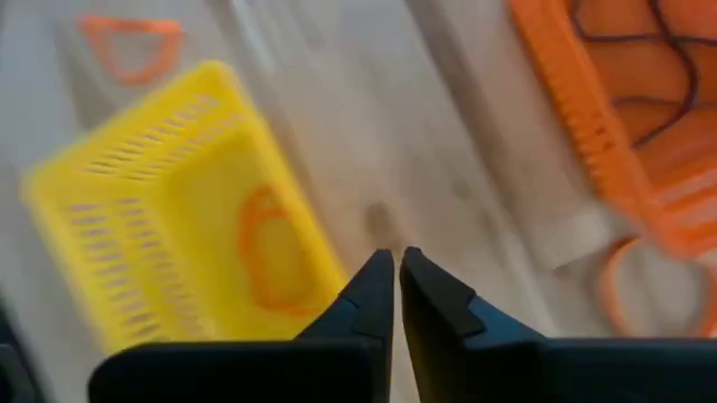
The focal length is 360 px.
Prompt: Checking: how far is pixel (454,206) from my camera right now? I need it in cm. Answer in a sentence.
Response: That's 19.9 cm.

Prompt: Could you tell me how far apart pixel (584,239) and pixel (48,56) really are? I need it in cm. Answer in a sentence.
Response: My estimate is 33.1 cm.

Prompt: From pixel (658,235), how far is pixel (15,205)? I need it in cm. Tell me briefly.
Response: Estimated: 35.0 cm.

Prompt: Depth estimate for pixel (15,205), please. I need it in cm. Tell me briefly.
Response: 23.3 cm or so.

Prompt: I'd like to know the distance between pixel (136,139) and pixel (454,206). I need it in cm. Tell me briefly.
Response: About 16.3 cm.

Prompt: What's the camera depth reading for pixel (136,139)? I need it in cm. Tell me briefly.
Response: About 17.1 cm from the camera.

